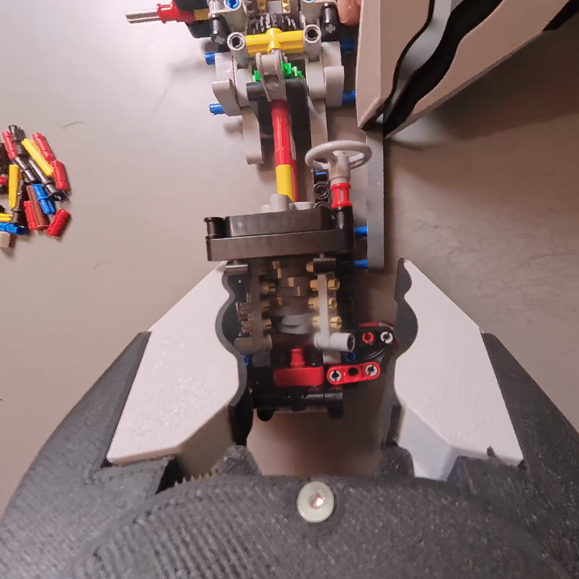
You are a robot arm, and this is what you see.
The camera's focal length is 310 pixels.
How far is the spot at pixel column 539, row 138 to the spot at pixel column 345, row 411 in m?
0.167 meters
Find the distance between the spot at pixel column 345, row 411 and the camera. [m]
0.163 meters
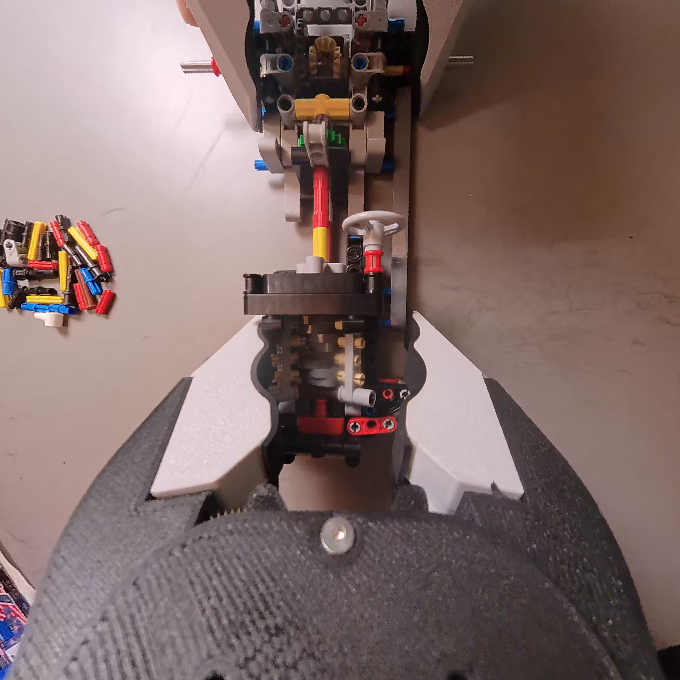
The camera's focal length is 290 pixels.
How far is the spot at pixel column 485, row 372 to the spot at pixel column 120, row 277 in m?
0.217 meters
Find the distance between the spot at pixel column 115, row 317 and the camera. [m]
0.174 meters
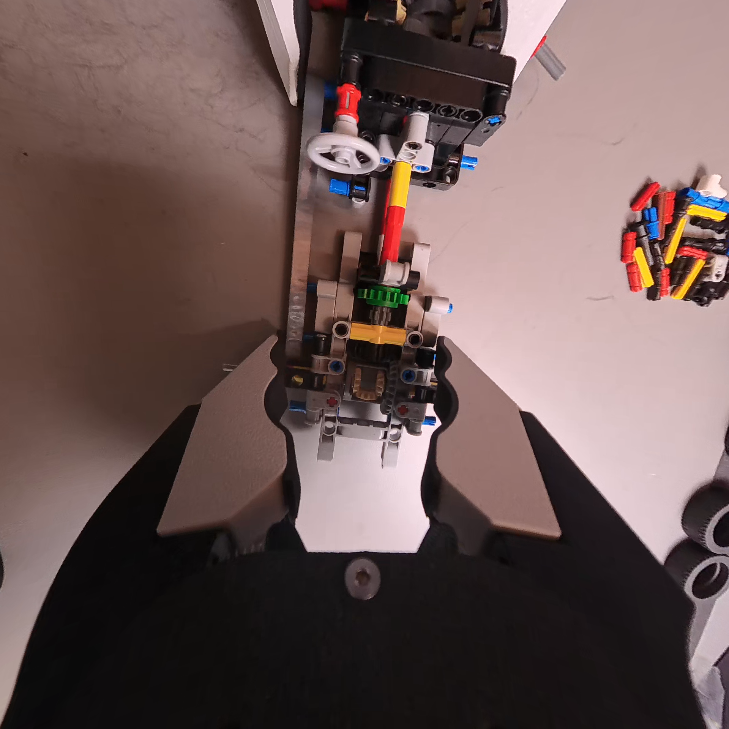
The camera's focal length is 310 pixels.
How far is the spot at pixel column 680, row 328 to the spot at pixel column 284, row 5 in m?
0.249 meters
Find the distance between the spot at pixel column 284, row 5 and the camera. [m]
0.094 meters
